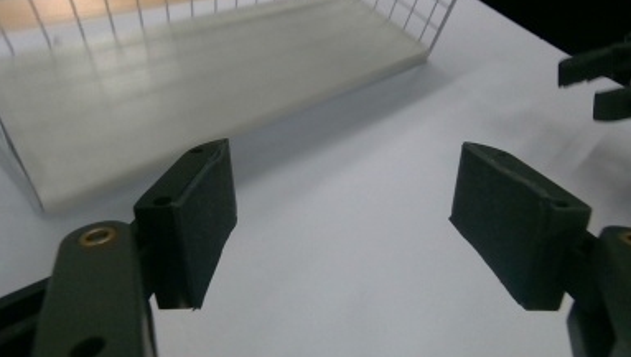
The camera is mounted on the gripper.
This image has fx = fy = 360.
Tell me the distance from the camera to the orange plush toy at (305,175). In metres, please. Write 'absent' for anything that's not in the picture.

absent

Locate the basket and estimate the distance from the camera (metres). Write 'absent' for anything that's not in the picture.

(221,68), 0.32 meters

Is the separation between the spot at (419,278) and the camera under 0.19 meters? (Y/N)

N

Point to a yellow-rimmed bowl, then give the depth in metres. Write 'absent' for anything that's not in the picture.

absent

